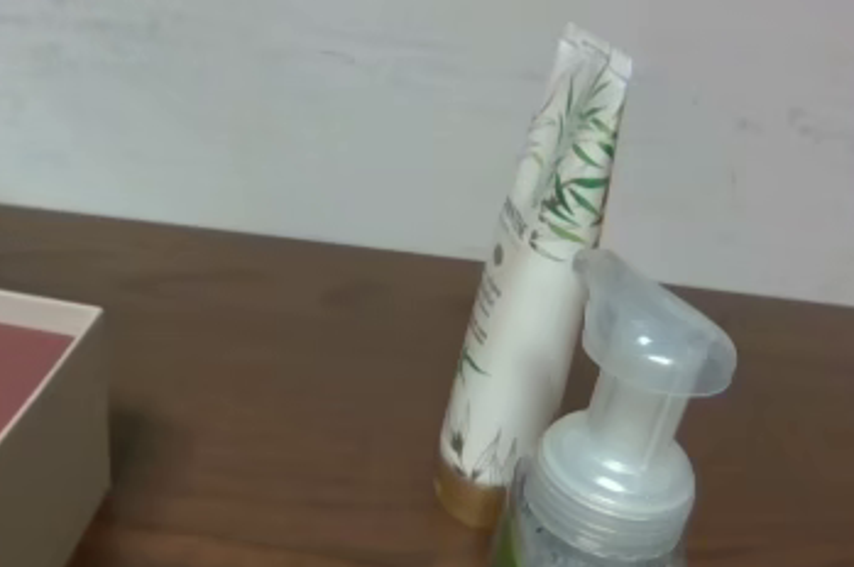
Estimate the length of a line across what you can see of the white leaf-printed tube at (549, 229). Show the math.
Physical size ≈ 20.4 cm
Edges: (471, 524), (599, 43)
Apparent size = √((599 − 471)² + (524 − 43)²) = 498 px
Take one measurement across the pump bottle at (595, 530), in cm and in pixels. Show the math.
Physical size ≈ 4.5 cm
Edges: (507, 509), (680, 552)
Apparent size = √((680 − 507)² + (552 − 509)²) = 178 px
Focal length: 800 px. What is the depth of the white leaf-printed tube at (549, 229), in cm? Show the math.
Depth = focal length × physical size / apparent size = 800 × 20.4 / 498 = 32.8 cm
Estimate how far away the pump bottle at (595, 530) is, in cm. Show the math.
Depth = focal length × physical size / apparent size = 800 × 4.5 / 178 = 20.2 cm
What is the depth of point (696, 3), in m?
0.512
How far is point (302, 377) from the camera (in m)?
0.449
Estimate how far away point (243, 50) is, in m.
0.537
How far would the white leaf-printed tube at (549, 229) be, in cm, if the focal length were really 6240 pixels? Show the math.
Depth = focal length × physical size / apparent size = 6240 × 20.4 / 498 = 255.6 cm
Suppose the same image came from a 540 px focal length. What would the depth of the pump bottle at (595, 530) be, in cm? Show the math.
Depth = focal length × physical size / apparent size = 540 × 4.5 / 178 = 13.7 cm
